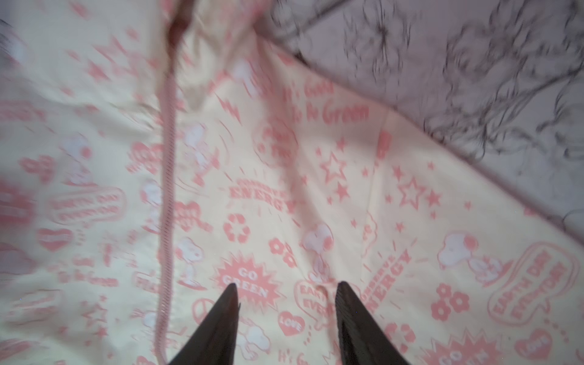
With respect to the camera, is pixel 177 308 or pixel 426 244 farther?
pixel 177 308

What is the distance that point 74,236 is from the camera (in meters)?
0.23

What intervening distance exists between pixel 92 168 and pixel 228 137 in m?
0.16

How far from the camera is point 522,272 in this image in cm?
17.3

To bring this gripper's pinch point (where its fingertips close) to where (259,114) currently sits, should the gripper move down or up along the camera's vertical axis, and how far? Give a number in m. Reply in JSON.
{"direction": "up", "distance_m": 0.100}

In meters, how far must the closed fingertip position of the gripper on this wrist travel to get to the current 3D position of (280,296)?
0.13

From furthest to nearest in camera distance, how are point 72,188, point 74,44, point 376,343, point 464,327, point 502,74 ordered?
point 72,188 → point 464,327 → point 502,74 → point 74,44 → point 376,343

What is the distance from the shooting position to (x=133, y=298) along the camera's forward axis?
0.781 feet

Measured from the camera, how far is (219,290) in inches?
8.52

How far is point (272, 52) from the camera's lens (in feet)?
0.59

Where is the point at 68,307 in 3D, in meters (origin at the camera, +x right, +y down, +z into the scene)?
(-0.262, 0.143, 0.245)

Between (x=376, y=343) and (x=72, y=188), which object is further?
(x=72, y=188)

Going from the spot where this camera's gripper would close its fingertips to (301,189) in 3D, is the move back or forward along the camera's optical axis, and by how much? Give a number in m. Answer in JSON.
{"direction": "forward", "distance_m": 0.087}

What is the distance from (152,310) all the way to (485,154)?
1.188ft

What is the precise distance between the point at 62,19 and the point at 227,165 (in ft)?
0.42

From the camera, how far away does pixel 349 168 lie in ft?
0.58

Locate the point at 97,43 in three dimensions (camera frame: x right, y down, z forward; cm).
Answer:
(-11.7, -7.8, 12.6)

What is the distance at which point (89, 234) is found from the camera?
0.23 m

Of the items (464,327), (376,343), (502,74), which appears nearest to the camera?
(376,343)

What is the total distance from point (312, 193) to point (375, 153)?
0.202 ft

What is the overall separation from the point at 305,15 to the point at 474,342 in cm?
31.1

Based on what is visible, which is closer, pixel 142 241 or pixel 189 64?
pixel 189 64

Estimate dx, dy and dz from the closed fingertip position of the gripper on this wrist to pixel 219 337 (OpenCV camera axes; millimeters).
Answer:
(-24, 0, -25)

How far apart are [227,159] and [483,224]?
0.23 metres

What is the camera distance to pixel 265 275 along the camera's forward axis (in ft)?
0.68

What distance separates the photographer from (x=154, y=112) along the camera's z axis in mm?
196

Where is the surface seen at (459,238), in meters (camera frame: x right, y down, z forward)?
(0.149, 0.048, 0.178)
